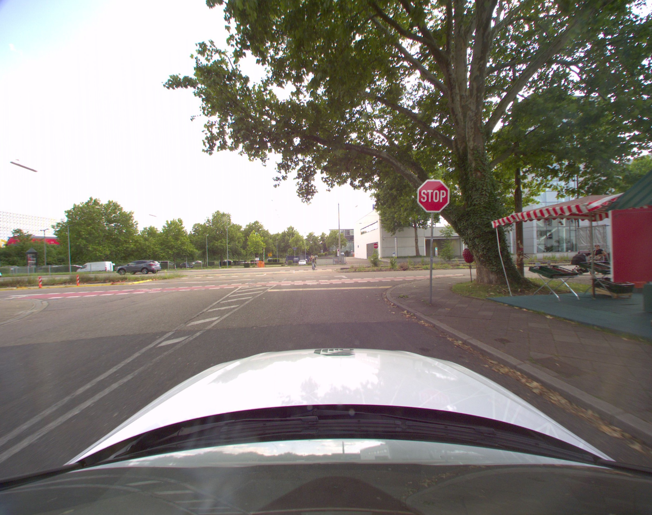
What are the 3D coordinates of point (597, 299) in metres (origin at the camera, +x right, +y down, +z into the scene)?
(6.54, 1.06, 5.99)

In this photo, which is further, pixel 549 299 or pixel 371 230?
pixel 371 230

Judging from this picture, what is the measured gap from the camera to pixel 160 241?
62944mm

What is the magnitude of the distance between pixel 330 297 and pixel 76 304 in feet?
31.7

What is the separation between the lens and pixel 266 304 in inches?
305

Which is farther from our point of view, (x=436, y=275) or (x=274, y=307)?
(x=436, y=275)

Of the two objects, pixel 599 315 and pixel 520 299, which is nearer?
pixel 599 315

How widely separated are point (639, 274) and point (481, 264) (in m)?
4.41

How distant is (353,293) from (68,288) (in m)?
18.3

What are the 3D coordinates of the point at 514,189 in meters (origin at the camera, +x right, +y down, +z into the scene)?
(8.79, -3.12, 11.65)

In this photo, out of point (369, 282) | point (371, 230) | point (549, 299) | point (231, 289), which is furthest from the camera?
point (371, 230)

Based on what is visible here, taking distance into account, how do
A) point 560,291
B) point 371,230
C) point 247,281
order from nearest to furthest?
point 560,291 < point 247,281 < point 371,230

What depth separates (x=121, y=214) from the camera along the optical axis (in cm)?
5399

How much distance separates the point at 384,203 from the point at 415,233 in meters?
31.3

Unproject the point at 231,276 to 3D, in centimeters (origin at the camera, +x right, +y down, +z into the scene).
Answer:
(-837, 171, 2066)

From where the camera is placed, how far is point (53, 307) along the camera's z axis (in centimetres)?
908

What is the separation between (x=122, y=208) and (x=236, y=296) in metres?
66.8

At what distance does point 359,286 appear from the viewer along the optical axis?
11982 millimetres

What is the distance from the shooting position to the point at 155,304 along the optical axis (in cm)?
862

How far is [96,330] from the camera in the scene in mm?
5476

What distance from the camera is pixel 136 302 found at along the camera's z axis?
9235 mm

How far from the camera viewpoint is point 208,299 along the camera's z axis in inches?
359

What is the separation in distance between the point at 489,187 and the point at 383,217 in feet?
113
